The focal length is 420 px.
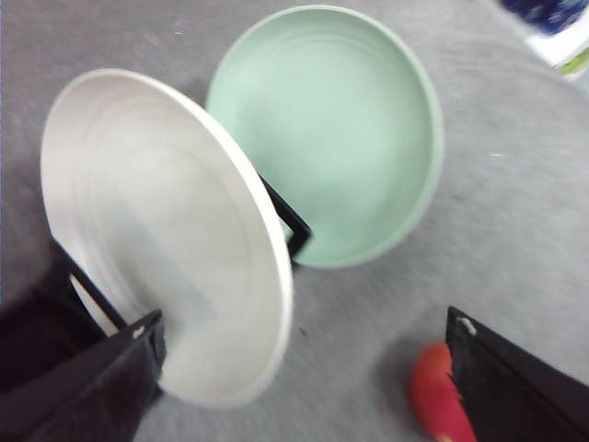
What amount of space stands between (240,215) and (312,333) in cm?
16.9

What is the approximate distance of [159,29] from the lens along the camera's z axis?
0.480m

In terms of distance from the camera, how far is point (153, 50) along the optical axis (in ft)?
1.518

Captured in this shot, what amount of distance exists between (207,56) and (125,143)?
0.253m

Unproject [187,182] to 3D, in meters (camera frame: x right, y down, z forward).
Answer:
(-0.073, -0.023, 0.256)

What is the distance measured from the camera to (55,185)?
0.295 metres

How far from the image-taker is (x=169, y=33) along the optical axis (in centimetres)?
48.1

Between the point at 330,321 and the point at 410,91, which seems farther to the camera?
the point at 330,321

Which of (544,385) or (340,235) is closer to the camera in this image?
(544,385)

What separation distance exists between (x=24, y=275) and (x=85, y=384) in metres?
0.297

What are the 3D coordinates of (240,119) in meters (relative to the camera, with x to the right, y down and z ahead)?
(-0.059, -0.091, 0.377)

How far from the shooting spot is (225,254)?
0.855 feet

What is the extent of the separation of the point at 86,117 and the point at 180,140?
0.070 metres

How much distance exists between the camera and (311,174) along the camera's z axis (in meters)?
0.368

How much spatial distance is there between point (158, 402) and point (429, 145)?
0.277 meters

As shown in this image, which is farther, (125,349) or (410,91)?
(410,91)

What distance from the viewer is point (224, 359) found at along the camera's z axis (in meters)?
0.270

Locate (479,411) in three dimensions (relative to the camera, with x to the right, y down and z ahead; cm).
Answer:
(4.4, 4.8, 10.6)

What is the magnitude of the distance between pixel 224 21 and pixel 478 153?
35.8cm

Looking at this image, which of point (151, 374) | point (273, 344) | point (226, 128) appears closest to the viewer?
point (151, 374)

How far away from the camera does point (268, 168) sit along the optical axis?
14.96 inches

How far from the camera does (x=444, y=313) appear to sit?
1.366 ft

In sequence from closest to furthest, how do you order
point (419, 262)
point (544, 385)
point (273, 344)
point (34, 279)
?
point (544, 385) → point (273, 344) → point (34, 279) → point (419, 262)
